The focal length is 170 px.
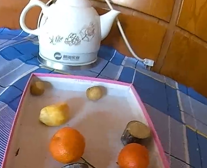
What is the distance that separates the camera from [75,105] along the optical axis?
0.937 ft

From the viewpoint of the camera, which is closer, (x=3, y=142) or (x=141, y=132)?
(x=3, y=142)

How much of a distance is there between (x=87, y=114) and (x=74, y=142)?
0.326ft

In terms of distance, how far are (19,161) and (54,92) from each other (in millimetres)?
156

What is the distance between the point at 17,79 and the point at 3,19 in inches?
17.99

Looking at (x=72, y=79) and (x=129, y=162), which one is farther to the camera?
(x=72, y=79)

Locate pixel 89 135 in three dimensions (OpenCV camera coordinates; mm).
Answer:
(-19, 72, 237)

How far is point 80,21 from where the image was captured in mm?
361

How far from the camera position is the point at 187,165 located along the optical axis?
24.7 centimetres

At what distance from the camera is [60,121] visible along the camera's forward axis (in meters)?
0.230

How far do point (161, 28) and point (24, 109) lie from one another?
46.3 cm

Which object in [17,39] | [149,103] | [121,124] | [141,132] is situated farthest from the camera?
[17,39]

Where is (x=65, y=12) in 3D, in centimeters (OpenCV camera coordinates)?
(-7.2, -16.0, 35.4)

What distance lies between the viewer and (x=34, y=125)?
22.5 cm

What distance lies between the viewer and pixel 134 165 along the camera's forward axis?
179mm

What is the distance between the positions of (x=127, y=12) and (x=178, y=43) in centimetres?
18.2

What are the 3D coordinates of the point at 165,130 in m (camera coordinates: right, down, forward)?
(0.119, 0.078, 0.303)

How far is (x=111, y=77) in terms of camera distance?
1.365 ft

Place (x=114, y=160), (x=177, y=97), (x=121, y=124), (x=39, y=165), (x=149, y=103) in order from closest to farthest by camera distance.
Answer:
1. (x=39, y=165)
2. (x=114, y=160)
3. (x=121, y=124)
4. (x=149, y=103)
5. (x=177, y=97)

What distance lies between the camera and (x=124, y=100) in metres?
0.335

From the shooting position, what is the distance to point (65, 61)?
392mm

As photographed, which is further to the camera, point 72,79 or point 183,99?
point 183,99

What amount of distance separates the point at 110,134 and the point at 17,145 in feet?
0.438
